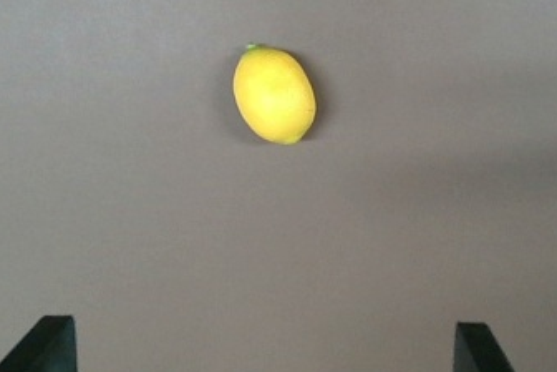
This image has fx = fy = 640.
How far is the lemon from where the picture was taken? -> 52.7 cm.
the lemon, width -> 6.7 cm.
